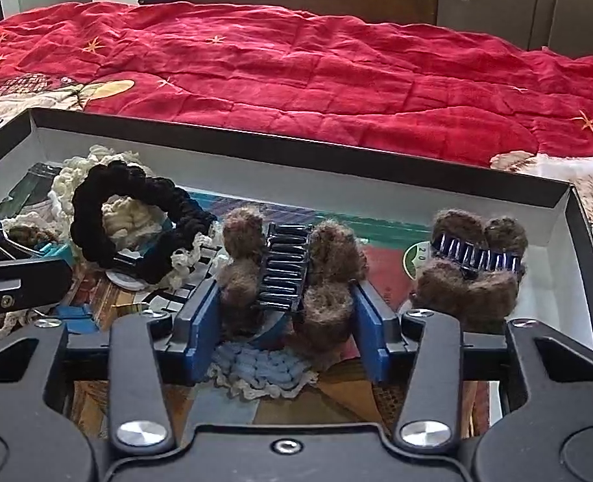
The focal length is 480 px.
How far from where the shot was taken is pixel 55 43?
0.441 m

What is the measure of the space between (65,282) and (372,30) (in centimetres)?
38.5

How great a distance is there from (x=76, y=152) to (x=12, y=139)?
4.5cm

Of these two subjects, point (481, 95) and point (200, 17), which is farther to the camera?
point (200, 17)

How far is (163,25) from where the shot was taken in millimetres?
473

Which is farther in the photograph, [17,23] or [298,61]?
[17,23]

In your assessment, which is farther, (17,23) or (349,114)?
(17,23)

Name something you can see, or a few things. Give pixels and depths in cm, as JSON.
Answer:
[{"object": "shallow black box", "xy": [289, 155], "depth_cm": 23.9}, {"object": "black scrunchie", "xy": [133, 221], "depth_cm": 21.1}, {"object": "red bear-print quilt", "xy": [353, 71], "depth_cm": 37.2}]

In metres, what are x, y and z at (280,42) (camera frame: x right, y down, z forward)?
(-0.015, -0.188, 0.432)

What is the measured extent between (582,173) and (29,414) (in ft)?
1.030

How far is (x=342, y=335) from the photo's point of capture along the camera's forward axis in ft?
0.431

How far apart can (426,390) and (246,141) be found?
19.1 cm

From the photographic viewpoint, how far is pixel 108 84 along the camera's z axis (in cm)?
37.0

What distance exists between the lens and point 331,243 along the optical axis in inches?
5.75

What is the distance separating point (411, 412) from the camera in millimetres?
66

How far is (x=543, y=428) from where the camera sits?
0.057 metres

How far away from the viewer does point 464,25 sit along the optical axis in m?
1.154

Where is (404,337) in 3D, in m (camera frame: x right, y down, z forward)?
(0.024, 0.022, 0.103)
